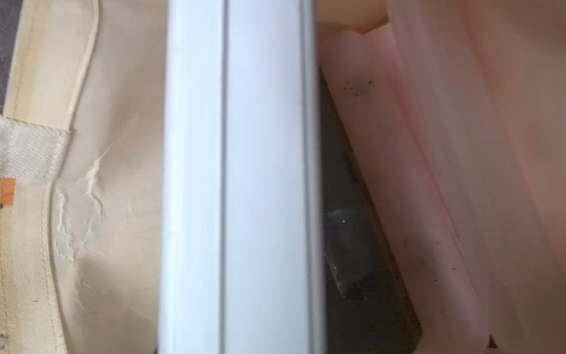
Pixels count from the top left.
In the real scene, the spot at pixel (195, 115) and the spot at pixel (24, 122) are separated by 0.129 meters, point to point.
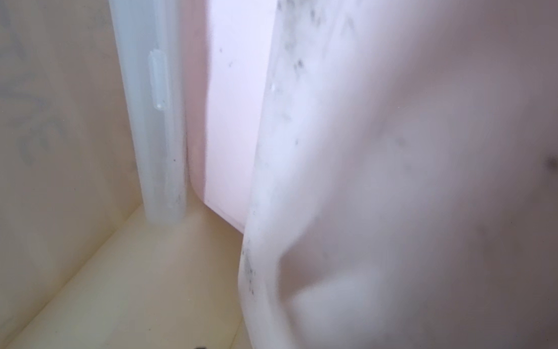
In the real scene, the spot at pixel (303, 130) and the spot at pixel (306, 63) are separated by 0.016 meters, point to point.
